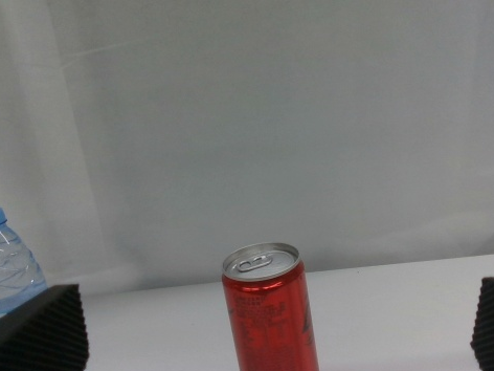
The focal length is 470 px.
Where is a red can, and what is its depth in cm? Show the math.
Pixel: (270, 308)
Edge pixels: (229, 319), (309, 307)
Size in pixels = sqrt((309 - 229)**2 + (319 - 307)**2) = 81 px
True size ~ 5.2 cm
Distance = focal length * true size / size in pixels = 470 * 5.2 / 81 = 30.2 cm
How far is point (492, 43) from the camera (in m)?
0.531
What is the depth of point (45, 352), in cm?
10.1
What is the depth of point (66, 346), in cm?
10.9
